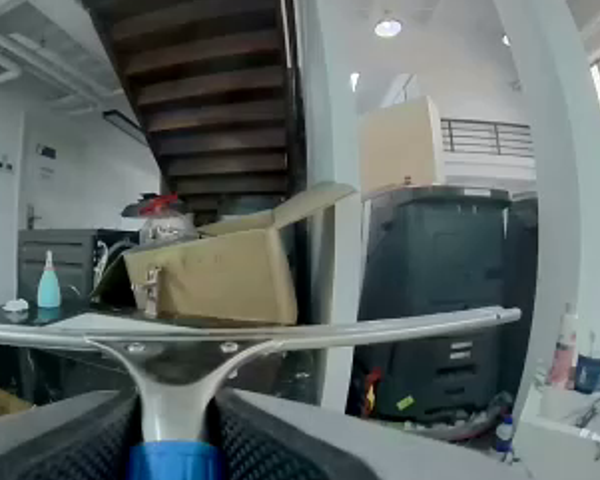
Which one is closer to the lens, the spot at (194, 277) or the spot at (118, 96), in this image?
The spot at (194, 277)
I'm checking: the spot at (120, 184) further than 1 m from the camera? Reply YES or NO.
YES
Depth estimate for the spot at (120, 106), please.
2.68 m
